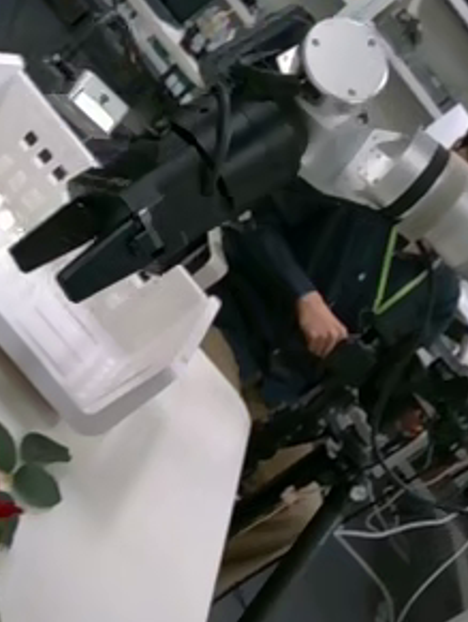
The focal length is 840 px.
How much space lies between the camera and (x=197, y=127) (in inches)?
21.89

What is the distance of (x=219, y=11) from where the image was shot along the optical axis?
325.1 cm

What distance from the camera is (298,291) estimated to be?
1.720 meters

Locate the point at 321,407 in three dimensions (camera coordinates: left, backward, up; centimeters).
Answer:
(-12.6, -121.4, -13.8)

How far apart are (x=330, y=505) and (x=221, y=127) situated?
0.847 m

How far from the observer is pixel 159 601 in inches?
28.29

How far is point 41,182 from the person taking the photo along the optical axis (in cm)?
93.3

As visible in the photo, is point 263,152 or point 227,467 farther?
point 227,467

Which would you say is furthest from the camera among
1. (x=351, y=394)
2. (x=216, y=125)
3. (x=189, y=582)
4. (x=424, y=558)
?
(x=424, y=558)

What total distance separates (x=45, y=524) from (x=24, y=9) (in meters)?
4.144

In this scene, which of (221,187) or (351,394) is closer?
(221,187)

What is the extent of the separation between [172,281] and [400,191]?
1.312 ft

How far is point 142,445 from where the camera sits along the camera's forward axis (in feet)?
2.864

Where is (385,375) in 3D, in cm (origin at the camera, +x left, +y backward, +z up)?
(-21.1, -117.5, -8.9)

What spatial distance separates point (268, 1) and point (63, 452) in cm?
539.3

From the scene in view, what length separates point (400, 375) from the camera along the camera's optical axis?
1.188 m

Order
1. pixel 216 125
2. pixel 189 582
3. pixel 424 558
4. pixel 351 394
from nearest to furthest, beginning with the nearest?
pixel 216 125 < pixel 189 582 < pixel 351 394 < pixel 424 558

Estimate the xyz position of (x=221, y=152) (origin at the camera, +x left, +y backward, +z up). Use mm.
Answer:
(8, -546, 103)

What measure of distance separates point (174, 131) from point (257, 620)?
3.010 ft

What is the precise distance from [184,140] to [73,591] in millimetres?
347

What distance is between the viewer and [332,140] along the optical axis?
59.8 cm

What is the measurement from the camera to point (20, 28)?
4042 millimetres

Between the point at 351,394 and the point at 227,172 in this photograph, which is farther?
the point at 351,394
